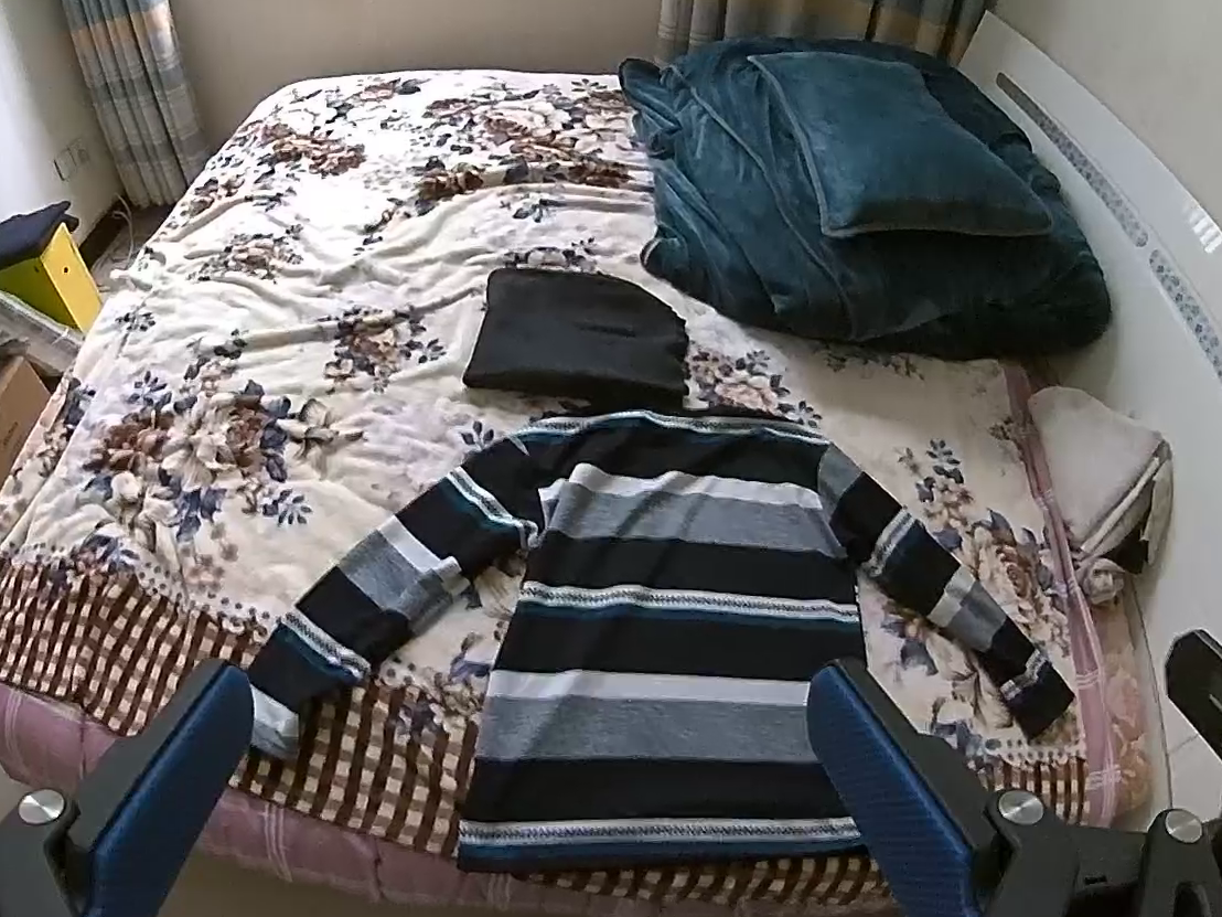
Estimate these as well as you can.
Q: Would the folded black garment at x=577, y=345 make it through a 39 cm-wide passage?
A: yep
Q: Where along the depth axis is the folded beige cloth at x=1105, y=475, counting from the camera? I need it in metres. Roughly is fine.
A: approximately 0.76 m
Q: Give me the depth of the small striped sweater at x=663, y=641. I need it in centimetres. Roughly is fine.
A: approximately 71 cm
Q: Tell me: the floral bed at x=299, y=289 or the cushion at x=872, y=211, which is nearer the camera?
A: the cushion
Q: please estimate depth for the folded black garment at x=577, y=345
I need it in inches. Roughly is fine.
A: approximately 36 in
